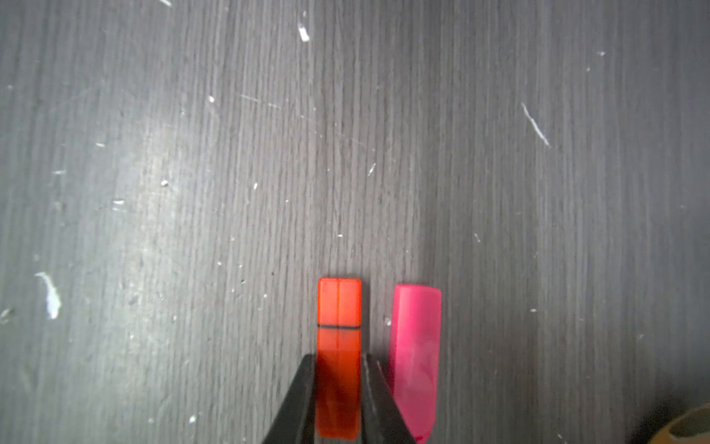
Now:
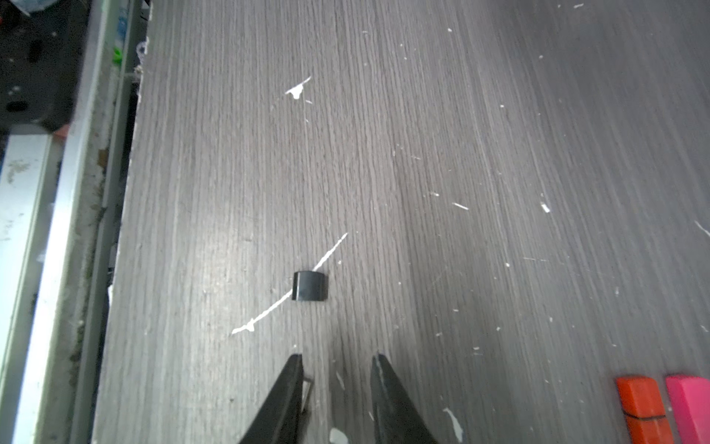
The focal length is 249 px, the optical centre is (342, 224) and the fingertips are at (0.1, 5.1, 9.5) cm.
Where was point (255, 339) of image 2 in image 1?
out of view
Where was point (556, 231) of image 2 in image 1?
[308, 71]
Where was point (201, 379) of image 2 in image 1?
out of view
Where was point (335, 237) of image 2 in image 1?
out of view
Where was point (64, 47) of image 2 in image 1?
out of view
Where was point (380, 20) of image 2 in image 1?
out of view
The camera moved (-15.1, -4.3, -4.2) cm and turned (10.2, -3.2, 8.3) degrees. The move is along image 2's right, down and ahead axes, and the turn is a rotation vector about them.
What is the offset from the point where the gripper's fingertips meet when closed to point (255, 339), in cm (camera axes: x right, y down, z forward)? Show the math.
Match in image 1: out of view, so can't triangulate
Depth by eye ≈ 13.0 cm
Right of the camera ≈ -4.5 cm
Down from the camera ≈ 5.6 cm
From the fingertips = (right, down, depth) - fingertips = (-4.5, 5.6, 13.0) - (0.1, 5.1, 9.5) = (-4.6, 0.5, 3.5) cm
Between the fingers? no
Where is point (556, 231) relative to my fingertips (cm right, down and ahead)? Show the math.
Match in image 1: (308, 71)
Lens distortion: small
Corrected for the turn = (308, 71) rotated by (-10.2, 3.2, -8.3) degrees = (308, 132)
Parallax in x = 308 - 556 = -248 px
Pixels from centre = 308 - 342 = -34 px
Depth = (focal length · move right - pixels from centre · move ahead) / parallax = (249 · (-15.1) - (-34) · (-4.2)) / (-248) = (-3759.9 - 142.8) / (-248) = -3902.7 / (-248) = 15.7 cm
Right of the camera = (x - centre x) · depth / focal length = (556 - 342) · 15.7 / 249 = 13.5 cm
Down from the camera = (y - centre y) · depth / focal length = (231 - 224) · 15.7 / 249 = 0.4 cm
From the fingertips = (right, down, depth) - fingertips = (13.5, 0.4, 15.7) - (0.1, 5.1, 9.5) = (13.4, -4.7, 6.2) cm
Between the fingers? no
